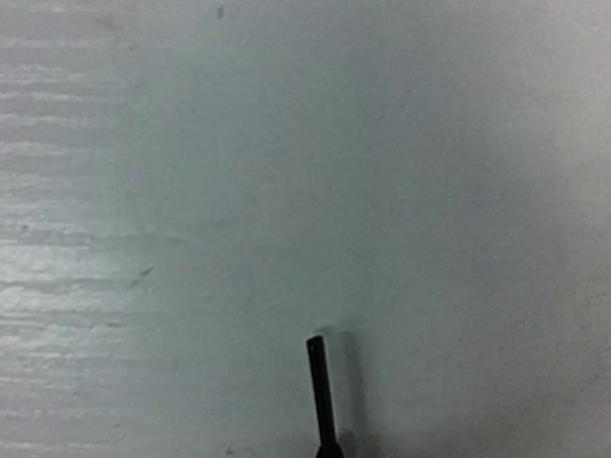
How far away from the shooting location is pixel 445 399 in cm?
9.8

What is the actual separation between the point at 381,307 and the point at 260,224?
0.024 metres

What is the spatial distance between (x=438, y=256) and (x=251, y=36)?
47mm

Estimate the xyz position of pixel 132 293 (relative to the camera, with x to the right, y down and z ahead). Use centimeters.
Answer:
(-2.7, 1.0, 8.6)

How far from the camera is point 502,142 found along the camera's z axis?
3.83 inches

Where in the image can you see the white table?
[303, 85]

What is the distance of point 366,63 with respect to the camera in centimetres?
9.1

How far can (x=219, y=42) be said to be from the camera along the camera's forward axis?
0.284 feet

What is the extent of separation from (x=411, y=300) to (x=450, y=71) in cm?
3.9

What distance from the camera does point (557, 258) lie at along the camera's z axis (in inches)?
3.98

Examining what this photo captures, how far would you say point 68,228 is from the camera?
8.4cm

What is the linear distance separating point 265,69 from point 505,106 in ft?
0.140

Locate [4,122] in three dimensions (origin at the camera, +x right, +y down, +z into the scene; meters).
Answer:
(-0.047, -0.017, 0.081)

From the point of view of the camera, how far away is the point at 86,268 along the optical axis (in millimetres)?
85

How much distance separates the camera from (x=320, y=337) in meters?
0.092
